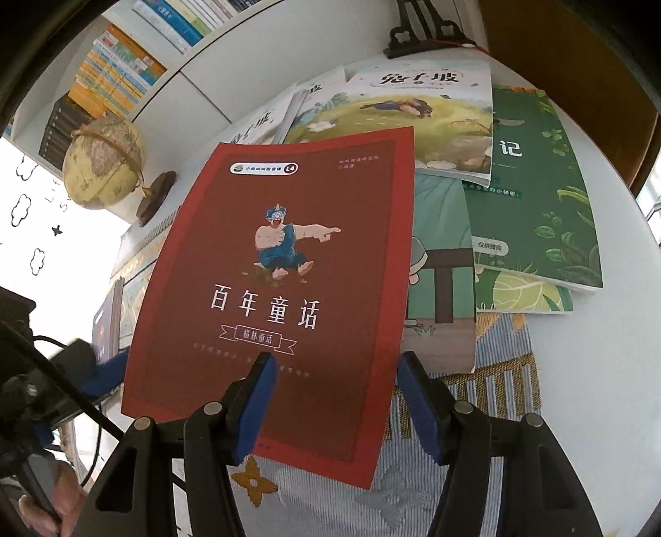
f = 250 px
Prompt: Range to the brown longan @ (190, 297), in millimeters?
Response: Not in view.

